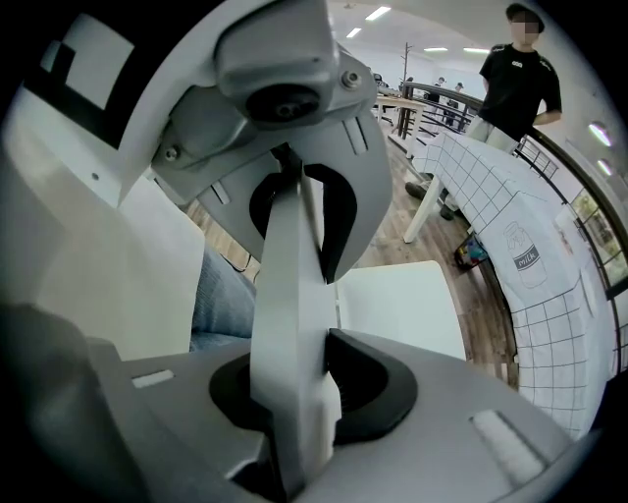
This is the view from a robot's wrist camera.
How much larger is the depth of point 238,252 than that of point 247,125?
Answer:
107.6 centimetres
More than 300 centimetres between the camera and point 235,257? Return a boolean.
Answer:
False
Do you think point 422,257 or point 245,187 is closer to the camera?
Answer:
Point 245,187
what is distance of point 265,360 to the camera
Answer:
3.8 centimetres
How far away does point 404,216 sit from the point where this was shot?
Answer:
109.8 centimetres
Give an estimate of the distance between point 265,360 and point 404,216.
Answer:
135.1 centimetres
